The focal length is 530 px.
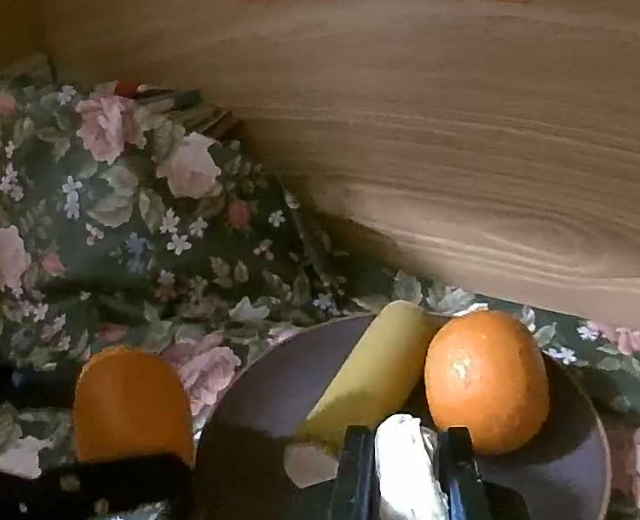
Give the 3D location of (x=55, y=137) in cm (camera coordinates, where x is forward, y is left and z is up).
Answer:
(32.7, 18.5, 8.7)

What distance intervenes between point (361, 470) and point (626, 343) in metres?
0.260

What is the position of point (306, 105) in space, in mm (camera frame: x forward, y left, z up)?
(364, 12, 110)

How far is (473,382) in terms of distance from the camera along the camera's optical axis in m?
0.206

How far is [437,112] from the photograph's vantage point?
315 mm

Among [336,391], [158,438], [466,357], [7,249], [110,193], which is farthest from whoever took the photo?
[7,249]

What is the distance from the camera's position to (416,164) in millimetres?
341

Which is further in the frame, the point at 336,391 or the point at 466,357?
the point at 336,391

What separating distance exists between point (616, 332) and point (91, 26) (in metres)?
0.510

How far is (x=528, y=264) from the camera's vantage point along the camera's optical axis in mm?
328

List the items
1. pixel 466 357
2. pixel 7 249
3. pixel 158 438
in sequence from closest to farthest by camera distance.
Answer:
pixel 158 438
pixel 466 357
pixel 7 249

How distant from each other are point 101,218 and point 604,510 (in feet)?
1.099

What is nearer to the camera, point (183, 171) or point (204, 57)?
point (183, 171)

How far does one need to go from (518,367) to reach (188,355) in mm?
202

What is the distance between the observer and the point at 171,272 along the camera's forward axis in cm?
34.5

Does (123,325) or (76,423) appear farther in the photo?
(123,325)

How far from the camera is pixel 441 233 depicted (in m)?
0.355

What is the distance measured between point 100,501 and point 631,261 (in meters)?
0.310

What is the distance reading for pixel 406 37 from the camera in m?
0.300

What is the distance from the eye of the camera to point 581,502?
7.36 inches

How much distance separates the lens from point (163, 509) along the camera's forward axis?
0.231 m

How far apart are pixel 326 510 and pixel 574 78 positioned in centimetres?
26.4

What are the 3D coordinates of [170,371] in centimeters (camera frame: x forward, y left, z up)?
(19.3, 5.8, -4.1)
